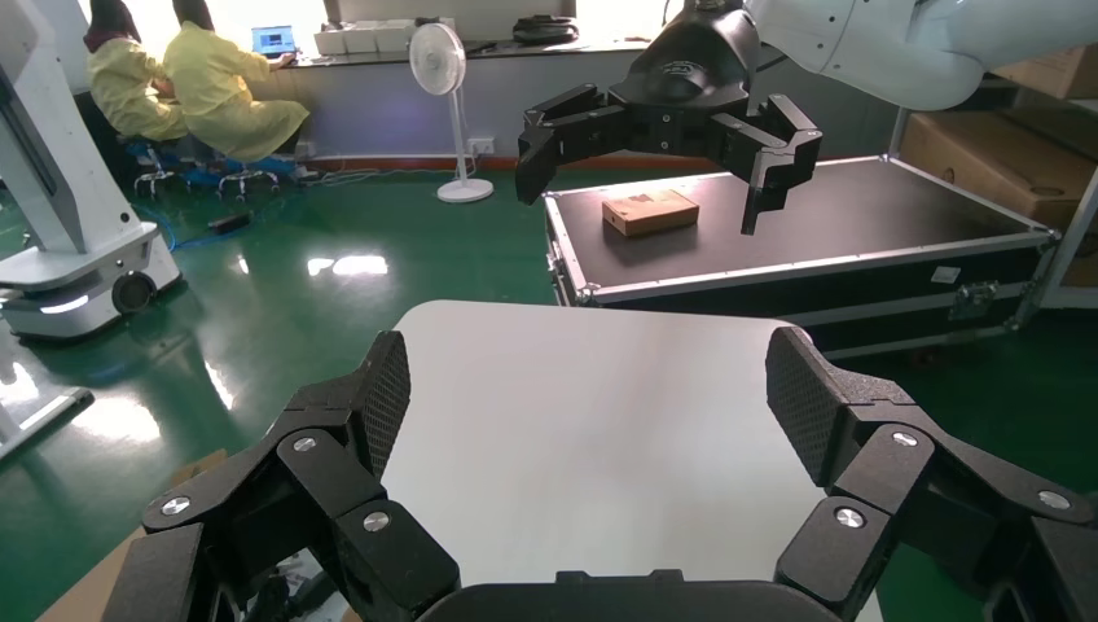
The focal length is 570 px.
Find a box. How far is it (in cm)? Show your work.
Position in the image: (646, 213)
Opposite edges: (607, 220), (697, 205)
Apparent size = sqrt((697 - 607)^2 + (220 - 205)^2) = 91 px
Physical size: about 26.6 cm
Depth = focal length * physical size / apparent size = 570 * 26.6 / 91 = 166.6 cm
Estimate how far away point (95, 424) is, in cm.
183.9
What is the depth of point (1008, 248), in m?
1.44
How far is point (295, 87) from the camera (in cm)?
375.3
